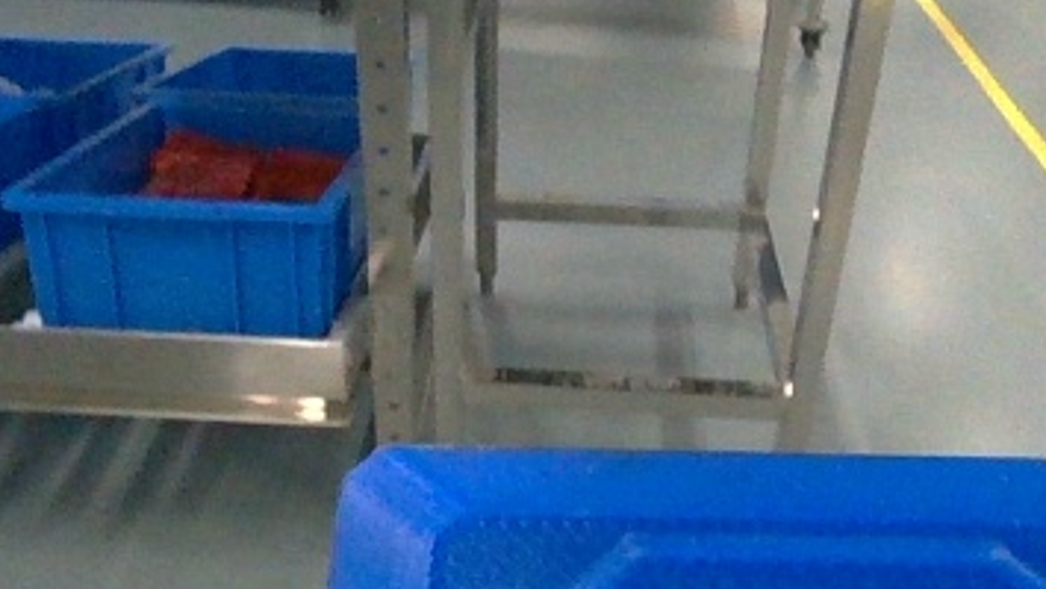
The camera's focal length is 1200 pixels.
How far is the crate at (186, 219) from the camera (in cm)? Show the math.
True span ~ 37.0 cm
Edge pixels: (22, 219), (363, 219)
Apparent span = 363 - 22 = 341 px
Distance = focal length * true span / apparent span = 1200 * 37.0 / 341 = 130.2 cm
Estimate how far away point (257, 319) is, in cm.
132.8
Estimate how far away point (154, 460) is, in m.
1.71
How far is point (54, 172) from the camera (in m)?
1.36
